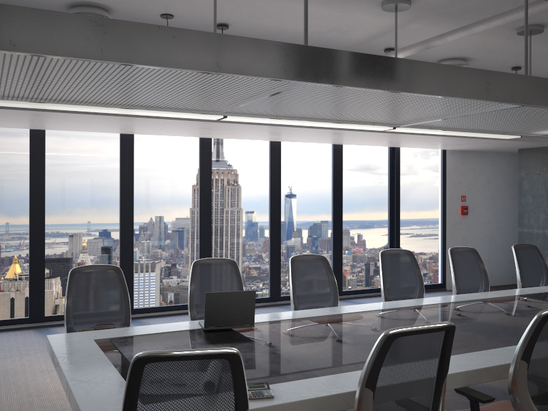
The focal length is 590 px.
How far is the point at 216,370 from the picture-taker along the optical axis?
2.22 metres

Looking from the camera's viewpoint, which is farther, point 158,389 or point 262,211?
point 262,211

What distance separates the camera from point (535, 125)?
4939mm

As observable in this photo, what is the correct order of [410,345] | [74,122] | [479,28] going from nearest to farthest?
[410,345]
[479,28]
[74,122]

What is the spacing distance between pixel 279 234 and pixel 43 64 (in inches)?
263

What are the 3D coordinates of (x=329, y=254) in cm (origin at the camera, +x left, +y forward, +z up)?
(-91, 964, -80)

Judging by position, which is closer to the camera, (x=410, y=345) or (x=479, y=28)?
(x=410, y=345)

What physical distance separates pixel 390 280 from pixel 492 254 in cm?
610

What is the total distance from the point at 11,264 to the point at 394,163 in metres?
6.21

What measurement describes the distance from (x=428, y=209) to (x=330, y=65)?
7.84 metres

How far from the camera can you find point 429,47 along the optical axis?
18.0ft

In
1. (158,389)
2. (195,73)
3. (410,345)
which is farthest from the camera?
(195,73)

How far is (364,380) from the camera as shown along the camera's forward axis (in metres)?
2.53

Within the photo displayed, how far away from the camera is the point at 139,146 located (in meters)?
8.22

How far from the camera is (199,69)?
9.04 feet

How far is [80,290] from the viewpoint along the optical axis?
4452 millimetres

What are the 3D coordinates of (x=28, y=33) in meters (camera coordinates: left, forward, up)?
(1.02, 2.43, 0.71)

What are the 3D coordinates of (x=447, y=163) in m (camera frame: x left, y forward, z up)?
(-3.16, 10.61, 0.76)

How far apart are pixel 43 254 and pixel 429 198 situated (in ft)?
21.2

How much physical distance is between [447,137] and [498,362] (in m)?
5.28

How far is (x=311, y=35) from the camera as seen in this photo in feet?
19.5

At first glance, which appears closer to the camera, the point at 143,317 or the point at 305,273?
the point at 305,273

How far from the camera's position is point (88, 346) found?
147 inches
